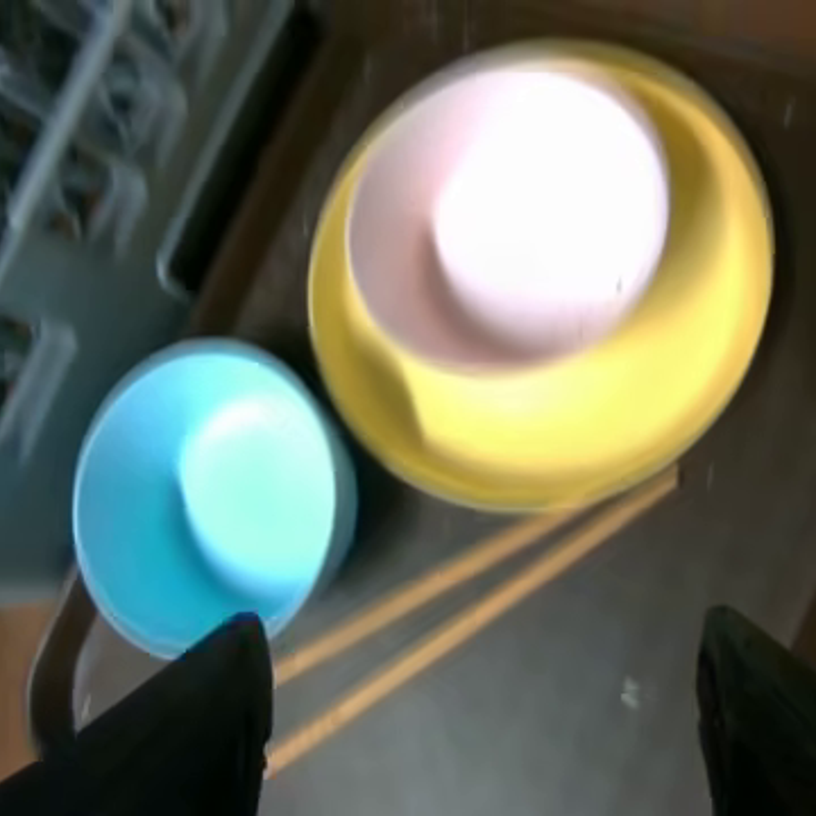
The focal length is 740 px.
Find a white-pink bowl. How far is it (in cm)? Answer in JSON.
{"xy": [531, 216], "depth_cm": 30.7}
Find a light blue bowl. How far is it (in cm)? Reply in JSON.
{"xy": [205, 490], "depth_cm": 33.7}
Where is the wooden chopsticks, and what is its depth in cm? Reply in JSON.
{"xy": [477, 617], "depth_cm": 29.6}
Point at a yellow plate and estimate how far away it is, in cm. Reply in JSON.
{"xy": [660, 388], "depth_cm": 28.3}
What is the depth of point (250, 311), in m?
0.346
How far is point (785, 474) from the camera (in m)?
0.272
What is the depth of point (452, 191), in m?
0.316
